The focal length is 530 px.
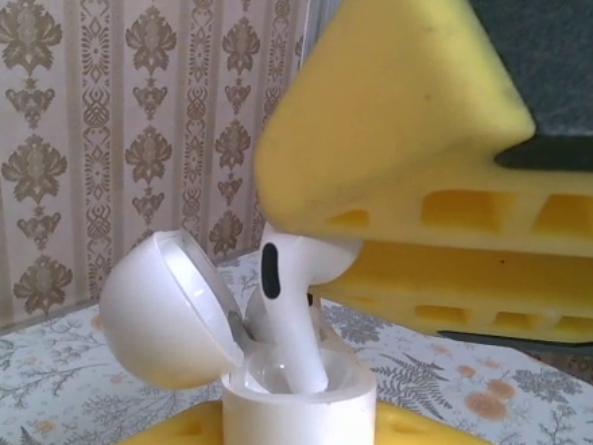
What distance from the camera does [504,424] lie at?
0.51 m

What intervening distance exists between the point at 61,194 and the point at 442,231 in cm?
58.7

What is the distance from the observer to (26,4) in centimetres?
49.2

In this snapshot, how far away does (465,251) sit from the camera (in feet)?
0.31

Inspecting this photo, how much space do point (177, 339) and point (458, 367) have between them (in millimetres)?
579

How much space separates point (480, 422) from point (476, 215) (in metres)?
0.51

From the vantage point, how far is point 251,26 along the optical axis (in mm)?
708

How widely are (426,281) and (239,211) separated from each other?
0.73m

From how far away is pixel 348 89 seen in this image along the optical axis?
0.204 feet

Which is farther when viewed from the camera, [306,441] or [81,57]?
[81,57]

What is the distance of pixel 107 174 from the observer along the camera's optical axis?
61.4cm

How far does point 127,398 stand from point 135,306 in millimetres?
455

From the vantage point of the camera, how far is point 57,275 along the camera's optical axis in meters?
0.60

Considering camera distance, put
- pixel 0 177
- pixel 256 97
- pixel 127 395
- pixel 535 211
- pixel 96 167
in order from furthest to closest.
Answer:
pixel 256 97 > pixel 96 167 > pixel 0 177 > pixel 127 395 > pixel 535 211

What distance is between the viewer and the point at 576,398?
55.9 centimetres

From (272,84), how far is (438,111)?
2.467 ft

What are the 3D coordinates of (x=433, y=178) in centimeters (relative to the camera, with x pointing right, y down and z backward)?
(1.4, -0.4, -5.4)

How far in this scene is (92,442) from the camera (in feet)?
1.36

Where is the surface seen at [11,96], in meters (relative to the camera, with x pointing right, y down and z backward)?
(-0.279, -0.123, -0.507)

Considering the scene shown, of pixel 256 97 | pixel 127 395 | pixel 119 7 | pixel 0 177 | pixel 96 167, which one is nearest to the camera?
pixel 127 395

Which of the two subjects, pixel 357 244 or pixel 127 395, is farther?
pixel 127 395

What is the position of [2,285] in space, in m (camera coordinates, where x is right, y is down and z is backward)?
(-0.319, 0.068, -0.556)

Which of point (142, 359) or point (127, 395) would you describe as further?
point (127, 395)
